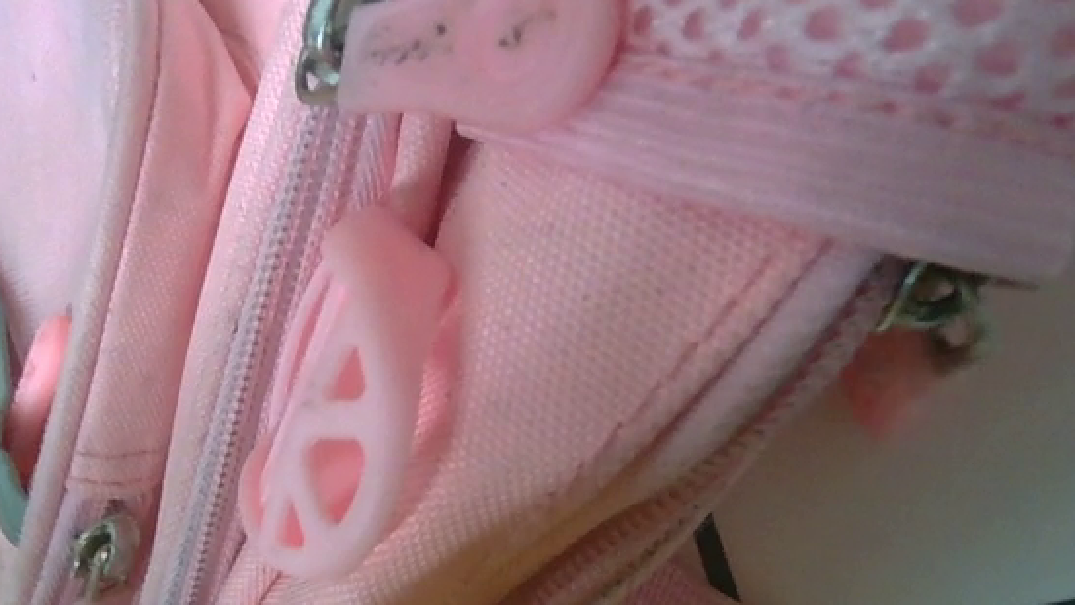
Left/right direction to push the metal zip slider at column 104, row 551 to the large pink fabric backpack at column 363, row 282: right.
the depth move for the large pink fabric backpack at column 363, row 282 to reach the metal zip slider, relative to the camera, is farther
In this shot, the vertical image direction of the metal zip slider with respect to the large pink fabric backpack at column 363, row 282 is down.
